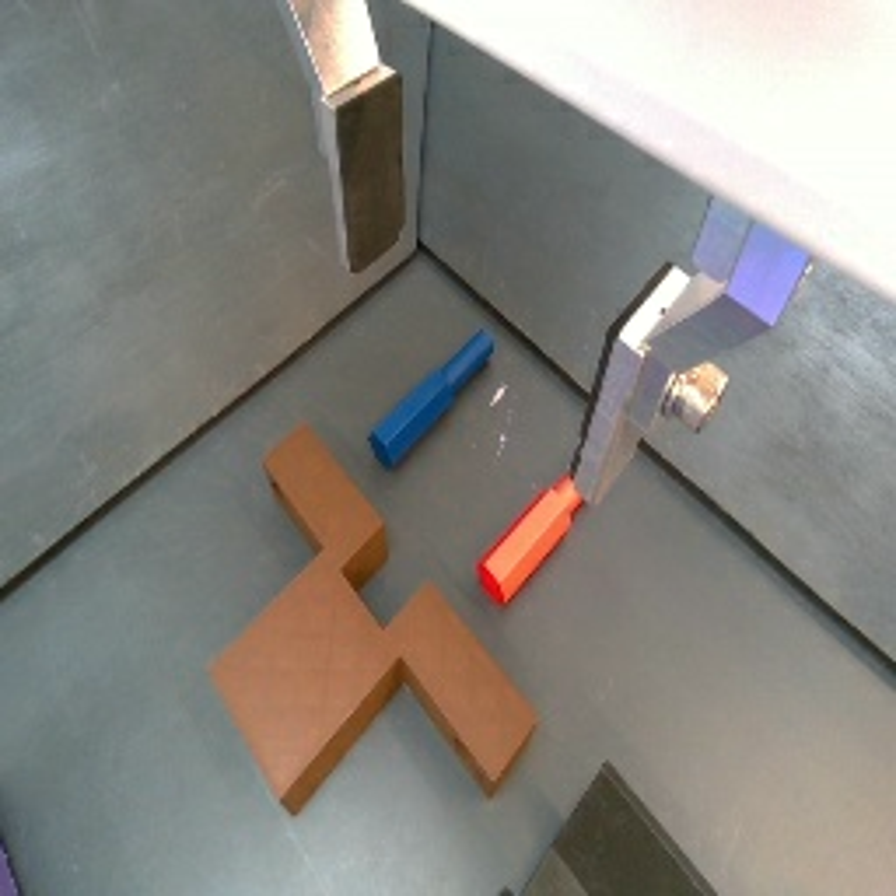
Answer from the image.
dist the red peg at 530,547 to the blue peg at 428,397: 0.097m
less depth (the blue peg at 428,397 vs the red peg at 530,547): the red peg
the blue peg at 428,397 length estimate: 0.101m
